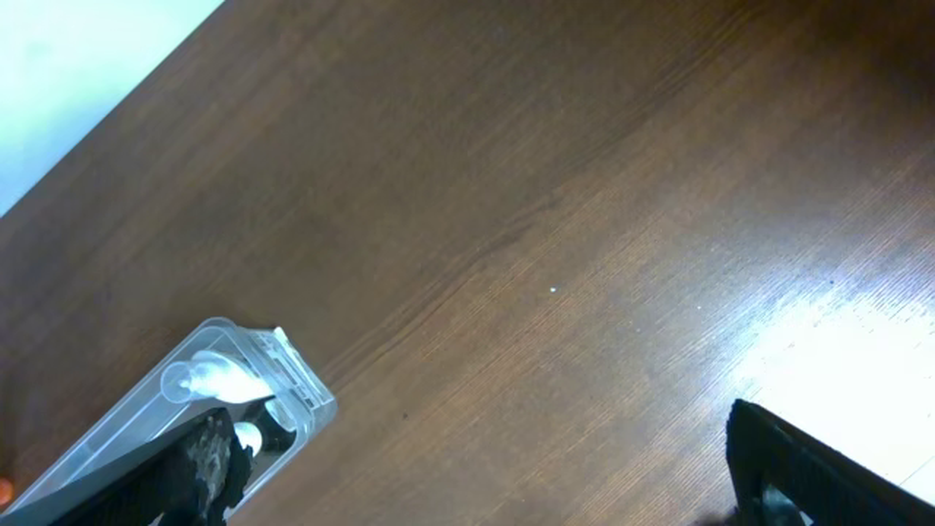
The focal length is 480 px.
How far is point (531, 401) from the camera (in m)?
0.448
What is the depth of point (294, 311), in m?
0.486
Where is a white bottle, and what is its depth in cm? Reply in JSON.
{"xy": [215, 374], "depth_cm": 36.7}
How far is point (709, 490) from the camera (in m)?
0.422
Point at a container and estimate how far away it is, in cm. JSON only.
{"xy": [143, 415], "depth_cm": 42.4}
